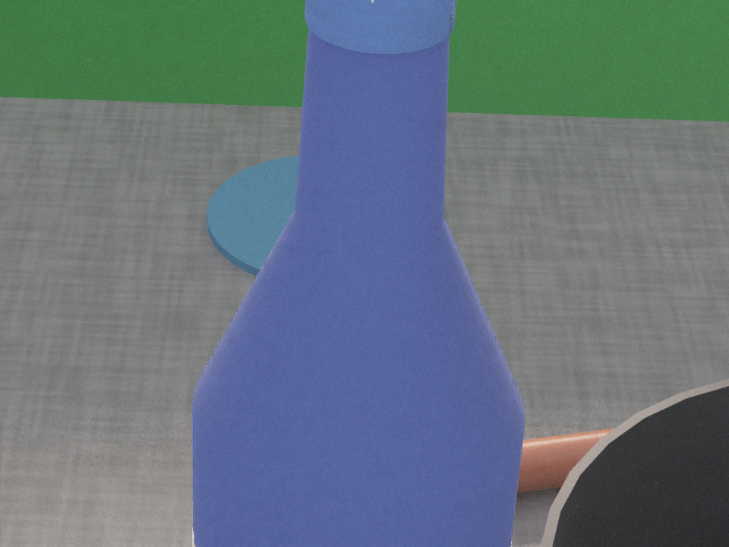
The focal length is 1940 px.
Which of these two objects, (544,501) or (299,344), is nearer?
(299,344)

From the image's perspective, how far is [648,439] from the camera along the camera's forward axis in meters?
0.566

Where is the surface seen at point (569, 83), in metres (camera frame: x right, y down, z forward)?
(0.128, -0.118, 1.210)

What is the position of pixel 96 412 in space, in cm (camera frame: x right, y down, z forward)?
(-10.1, 5.2, 73.5)

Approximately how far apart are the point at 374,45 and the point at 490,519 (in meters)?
0.117

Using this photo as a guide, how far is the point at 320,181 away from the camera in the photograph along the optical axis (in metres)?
0.397

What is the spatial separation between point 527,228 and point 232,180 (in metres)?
0.133

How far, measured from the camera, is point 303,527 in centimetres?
41.6

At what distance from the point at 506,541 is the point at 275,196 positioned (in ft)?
1.412

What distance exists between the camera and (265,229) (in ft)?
2.749

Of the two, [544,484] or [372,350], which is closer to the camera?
[372,350]

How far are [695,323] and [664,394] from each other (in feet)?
0.173

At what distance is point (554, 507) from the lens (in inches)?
20.69

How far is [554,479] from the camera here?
0.700 metres

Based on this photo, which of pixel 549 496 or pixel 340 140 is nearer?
pixel 340 140

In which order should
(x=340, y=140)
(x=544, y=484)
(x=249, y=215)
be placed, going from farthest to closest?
(x=249, y=215) → (x=544, y=484) → (x=340, y=140)

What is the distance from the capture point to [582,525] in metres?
0.553

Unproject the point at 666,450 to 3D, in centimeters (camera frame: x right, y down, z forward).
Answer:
(8.9, 5.2, 57.5)

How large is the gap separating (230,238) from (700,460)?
301 mm

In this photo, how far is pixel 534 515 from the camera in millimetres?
697

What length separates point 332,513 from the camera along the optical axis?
41.2cm

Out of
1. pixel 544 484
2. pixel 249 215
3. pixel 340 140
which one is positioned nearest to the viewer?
pixel 340 140
